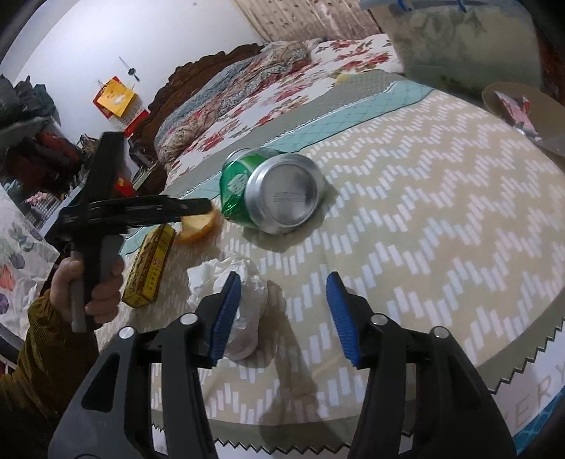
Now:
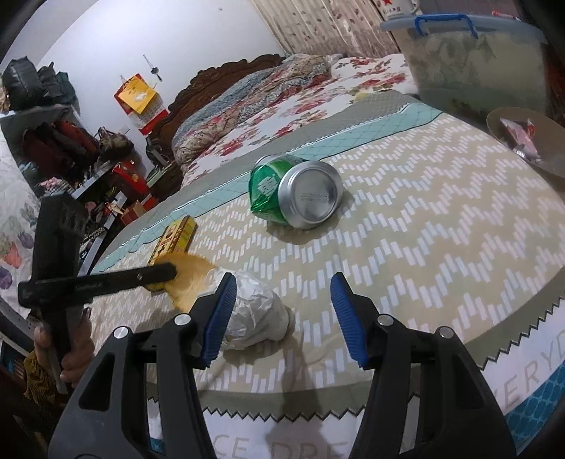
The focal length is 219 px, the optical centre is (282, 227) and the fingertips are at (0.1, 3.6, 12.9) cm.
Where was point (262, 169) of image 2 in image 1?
[232, 166]
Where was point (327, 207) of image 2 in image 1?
[305, 206]
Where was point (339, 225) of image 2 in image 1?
[325, 226]
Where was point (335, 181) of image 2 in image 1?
[313, 175]
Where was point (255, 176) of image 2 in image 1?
[225, 174]
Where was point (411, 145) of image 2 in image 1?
[402, 126]
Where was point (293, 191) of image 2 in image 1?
[263, 191]
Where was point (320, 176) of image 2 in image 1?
[294, 170]
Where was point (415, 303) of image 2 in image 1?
[420, 321]
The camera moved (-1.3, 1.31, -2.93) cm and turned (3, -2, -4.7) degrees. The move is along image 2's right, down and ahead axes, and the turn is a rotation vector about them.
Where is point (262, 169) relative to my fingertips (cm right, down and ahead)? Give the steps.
Same point in image 1: (232, 166)
Lens distortion: small
With the camera's turn undone = (232, 166) rotated by (-3, 2, 4.7) degrees = (245, 175)
Disparity in x = 245 - 262 = -17 px
Pixels from centre = 245 - 282 = -37 px
Depth = (focal length * move right - pixels from centre * move ahead) / disparity = (219 * (-1.3) - (-37) * (-2.93)) / (-17) = (-284.7 - 108.41) / (-17) = -393.11 / (-17) = 23.1 cm
Right of the camera ≈ -2.2 cm
Down from the camera ≈ -6.3 cm
Offset = (right, down, depth) - fingertips = (-2.2, -6.3, 23.1) - (0.1, 3.6, 12.9) = (-2.3, -9.9, 10.2) cm
Would the fingertips close on that exact spot? no
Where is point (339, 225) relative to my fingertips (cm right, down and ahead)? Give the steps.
Same point in image 1: (325, 226)
Lens distortion: small
With the camera's turn undone = (325, 226) rotated by (-3, 2, 4.7) degrees = (333, 241)
Disparity in y = 241 - 225 = 16 px
Pixels from centre = 241 - 227 = 14 px
Depth = (focal length * move down - pixels from centre * move ahead) / disparity = (219 * 1.31 - 14 * (-2.93)) / 16 = (286.89 - (-41.02)) / 16 = 327.91 / 16 = 20.5 cm
Right of the camera = (x - centre x) * depth / focal length = (339 - 282) * 20.5 / 219 = 5.3 cm
Down from the camera = (y - centre y) * depth / focal length = (225 - 227) * 20.5 / 219 = -0.2 cm
Offset = (right, down, depth) - fingertips = (5.3, -0.2, 20.5) - (0.1, 3.6, 12.9) = (5.2, -3.8, 7.6) cm
Would the fingertips close on that exact spot? no
